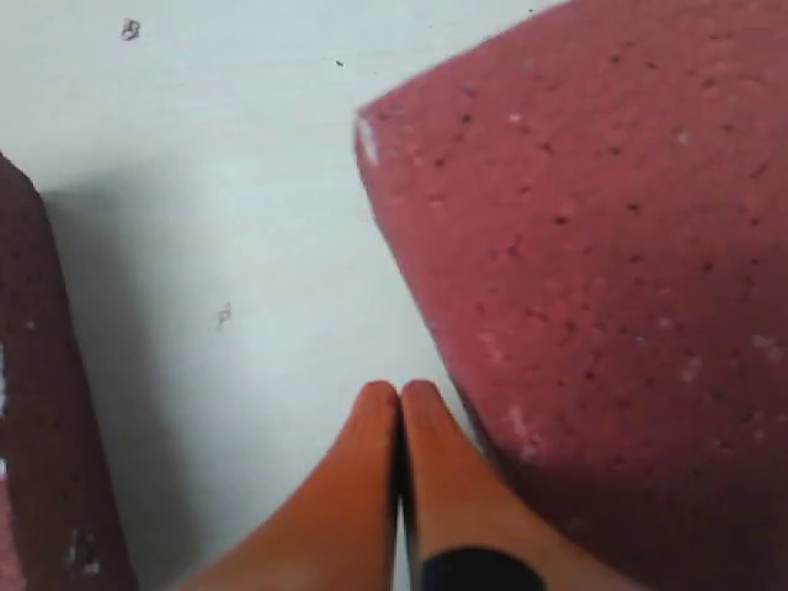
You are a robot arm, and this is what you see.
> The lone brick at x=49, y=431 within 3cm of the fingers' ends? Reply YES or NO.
NO
